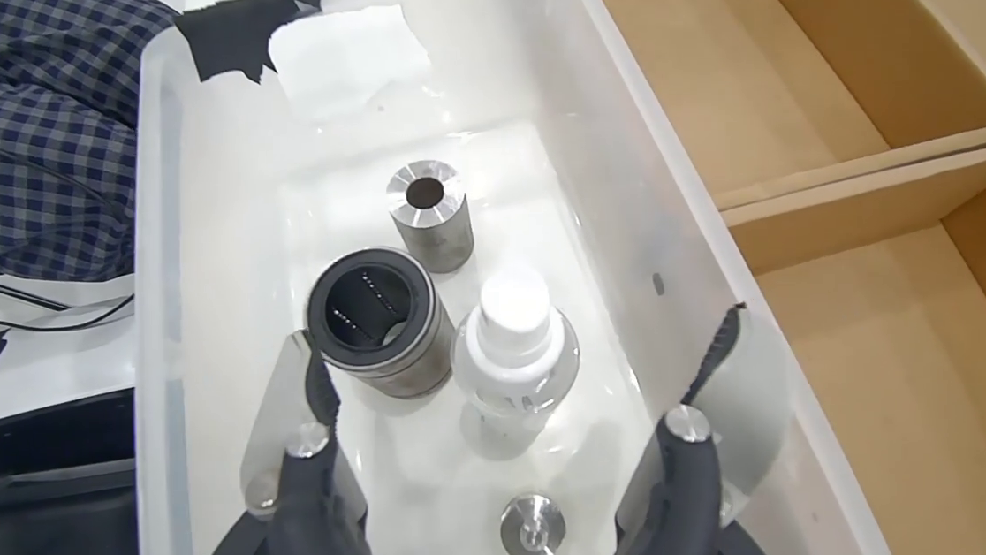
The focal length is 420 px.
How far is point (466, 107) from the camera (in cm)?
25.2
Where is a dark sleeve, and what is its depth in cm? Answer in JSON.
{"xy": [375, 331], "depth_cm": 21.1}
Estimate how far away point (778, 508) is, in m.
0.135
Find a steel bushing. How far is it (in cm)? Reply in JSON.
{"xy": [427, 215], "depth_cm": 19.3}
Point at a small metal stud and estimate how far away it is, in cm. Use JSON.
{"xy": [534, 528], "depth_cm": 15.4}
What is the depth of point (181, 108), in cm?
18.1
